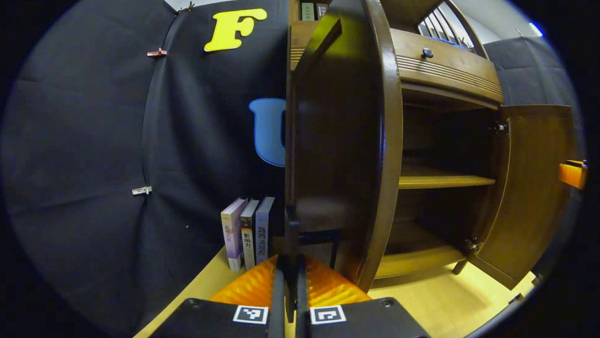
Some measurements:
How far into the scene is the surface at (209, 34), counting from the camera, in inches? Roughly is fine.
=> Approximately 26 inches
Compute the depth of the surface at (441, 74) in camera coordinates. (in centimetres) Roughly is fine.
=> Approximately 29 centimetres
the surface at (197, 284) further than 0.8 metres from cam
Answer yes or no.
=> No
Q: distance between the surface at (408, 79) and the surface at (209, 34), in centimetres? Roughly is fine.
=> Approximately 91 centimetres
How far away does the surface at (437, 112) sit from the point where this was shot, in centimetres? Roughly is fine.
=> Approximately 64 centimetres
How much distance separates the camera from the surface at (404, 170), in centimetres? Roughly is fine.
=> Approximately 50 centimetres
